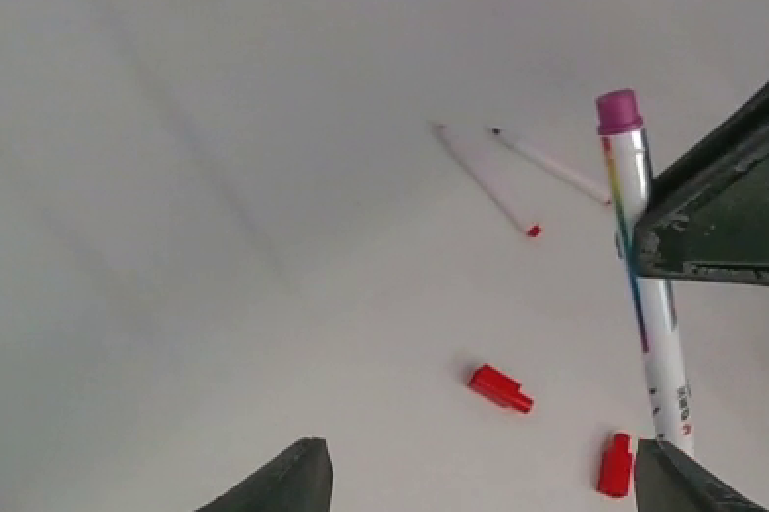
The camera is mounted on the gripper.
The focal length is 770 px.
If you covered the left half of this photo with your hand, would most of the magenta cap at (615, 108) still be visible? Yes
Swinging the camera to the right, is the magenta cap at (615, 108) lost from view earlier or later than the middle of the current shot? Later
